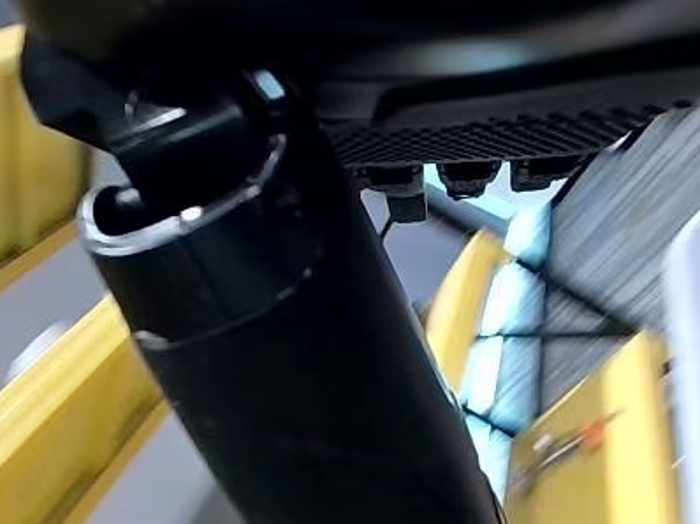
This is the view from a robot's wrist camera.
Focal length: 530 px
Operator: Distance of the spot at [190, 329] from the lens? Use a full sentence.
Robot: From where the picture was taken, the spot at [190, 329] is about 69 mm away.
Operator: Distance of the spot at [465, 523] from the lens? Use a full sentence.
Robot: From where the picture was taken, the spot at [465, 523] is about 81 mm away.
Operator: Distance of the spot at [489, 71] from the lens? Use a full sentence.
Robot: From where the picture was taken, the spot at [489, 71] is about 61 mm away.
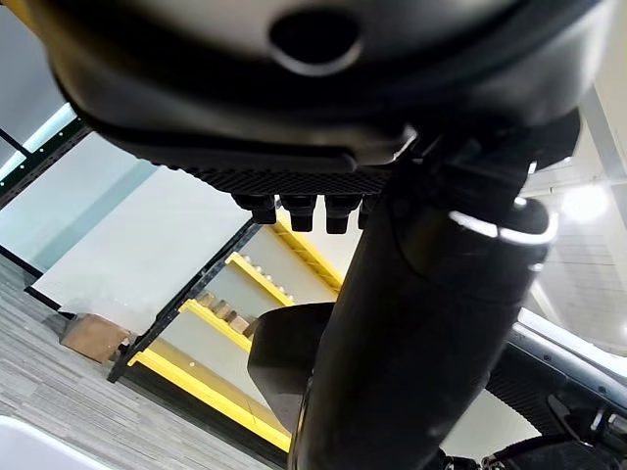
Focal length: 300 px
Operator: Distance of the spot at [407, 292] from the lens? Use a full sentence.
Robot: From where the picture was taken, the spot at [407, 292] is about 67 mm away.
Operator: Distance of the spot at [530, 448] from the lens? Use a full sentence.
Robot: From where the picture was taken, the spot at [530, 448] is about 198 mm away.
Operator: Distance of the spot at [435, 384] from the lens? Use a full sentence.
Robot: From where the picture was taken, the spot at [435, 384] is about 76 mm away.
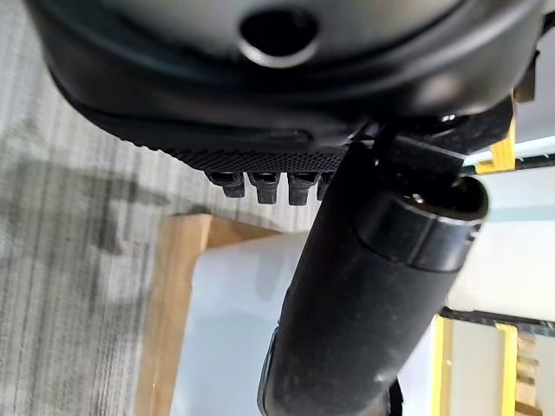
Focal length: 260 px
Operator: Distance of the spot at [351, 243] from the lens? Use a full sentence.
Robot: From where the picture was taken, the spot at [351, 243] is about 66 mm away.
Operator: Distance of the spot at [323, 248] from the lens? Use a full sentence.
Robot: From where the picture was taken, the spot at [323, 248] is about 72 mm away.
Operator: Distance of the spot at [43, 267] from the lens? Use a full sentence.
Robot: From where the picture was taken, the spot at [43, 267] is about 420 mm away.
